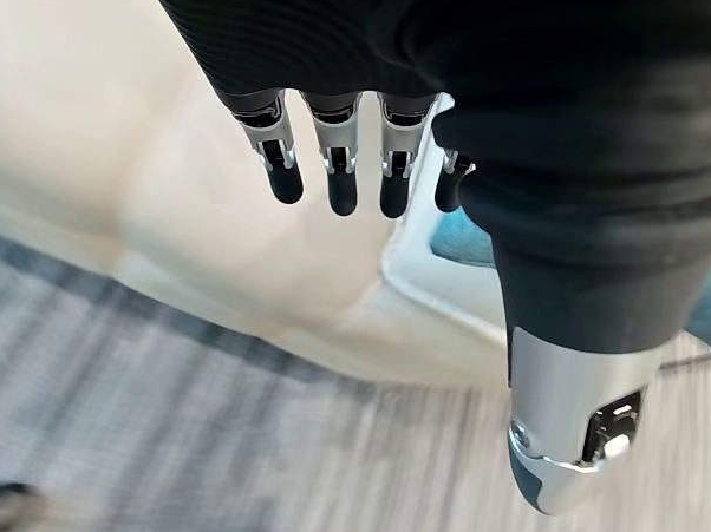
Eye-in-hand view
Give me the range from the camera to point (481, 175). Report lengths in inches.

2.4 in

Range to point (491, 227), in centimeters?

6.0 cm

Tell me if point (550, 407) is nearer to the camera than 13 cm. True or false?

true

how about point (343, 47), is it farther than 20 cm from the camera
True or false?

false

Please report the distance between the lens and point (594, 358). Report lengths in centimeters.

5.7 cm

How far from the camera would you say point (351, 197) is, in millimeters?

188 mm

